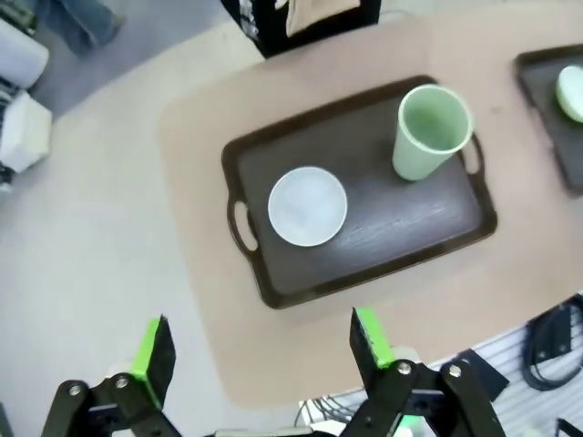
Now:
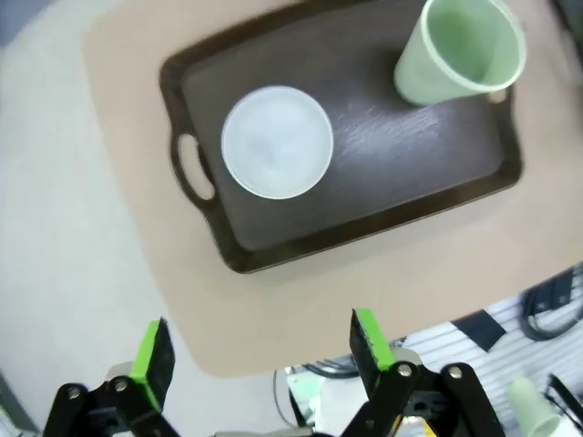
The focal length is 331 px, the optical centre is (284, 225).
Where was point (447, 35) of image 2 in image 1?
[424, 124]
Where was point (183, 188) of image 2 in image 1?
[235, 240]
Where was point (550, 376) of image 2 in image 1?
[558, 420]
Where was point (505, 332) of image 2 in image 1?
[509, 383]
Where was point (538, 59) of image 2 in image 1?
[508, 135]
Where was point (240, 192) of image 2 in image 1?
[278, 246]
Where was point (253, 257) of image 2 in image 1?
[285, 298]
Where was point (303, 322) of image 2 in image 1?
[322, 356]
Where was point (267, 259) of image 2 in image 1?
[295, 297]
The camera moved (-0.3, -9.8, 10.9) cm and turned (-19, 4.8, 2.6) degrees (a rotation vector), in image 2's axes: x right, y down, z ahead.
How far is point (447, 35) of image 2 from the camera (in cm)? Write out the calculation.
Same point in image 1: (424, 124)
Lens distortion: too large to triangulate
Depth ~ 24.8 cm
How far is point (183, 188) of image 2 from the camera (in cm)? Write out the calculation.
Same point in image 1: (235, 240)
Lens distortion: small
Corrected for the turn = (235, 240) rotated by (19, -4.8, -2.6) degrees = (202, 130)
Shift in y = 130 - 188 = -58 px
Pixels from centre = 130 - 225 = -95 px
Depth = (focal length * move down - pixels from centre * move ahead) / shift = (331 * (-9.8) - (-95) * 10.9) / (-58) = (-3243.8 - (-1035.5)) / (-58) = -2208.3 / (-58) = 38.1 cm
